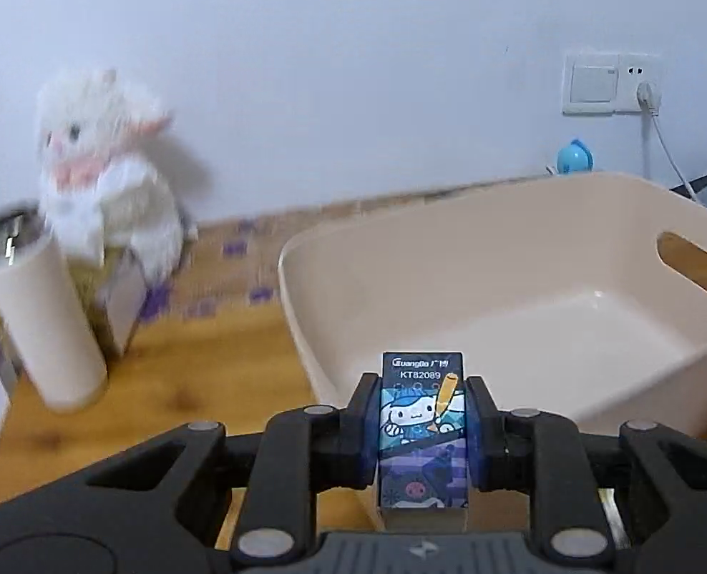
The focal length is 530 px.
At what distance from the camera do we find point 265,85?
0.56 m

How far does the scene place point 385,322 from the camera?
391mm

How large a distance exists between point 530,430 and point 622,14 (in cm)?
69.7

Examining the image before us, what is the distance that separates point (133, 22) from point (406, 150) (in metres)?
0.36

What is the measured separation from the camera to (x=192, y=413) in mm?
370

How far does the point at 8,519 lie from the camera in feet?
0.20

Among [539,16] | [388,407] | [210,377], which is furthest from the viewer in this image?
[539,16]

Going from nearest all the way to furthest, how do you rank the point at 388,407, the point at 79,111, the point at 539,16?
the point at 388,407 < the point at 79,111 < the point at 539,16

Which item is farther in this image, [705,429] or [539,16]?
[539,16]

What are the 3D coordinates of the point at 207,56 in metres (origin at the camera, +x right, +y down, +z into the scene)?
(-0.166, -0.249, 0.533)

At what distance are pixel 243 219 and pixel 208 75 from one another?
0.18 metres

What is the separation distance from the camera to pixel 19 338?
0.34 m

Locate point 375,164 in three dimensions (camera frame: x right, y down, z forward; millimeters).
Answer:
(25, -150, 640)

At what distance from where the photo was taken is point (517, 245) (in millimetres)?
397

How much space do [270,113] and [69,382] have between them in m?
0.37

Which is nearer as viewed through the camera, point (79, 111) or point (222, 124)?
point (79, 111)

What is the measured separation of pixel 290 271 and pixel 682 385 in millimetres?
223

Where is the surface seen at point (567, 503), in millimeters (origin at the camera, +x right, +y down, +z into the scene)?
(30, 32, 68)

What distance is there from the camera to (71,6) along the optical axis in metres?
0.47

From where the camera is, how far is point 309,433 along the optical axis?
98mm

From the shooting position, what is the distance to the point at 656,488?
68 millimetres

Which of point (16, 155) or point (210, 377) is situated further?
point (16, 155)

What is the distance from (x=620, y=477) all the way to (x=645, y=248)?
0.36m
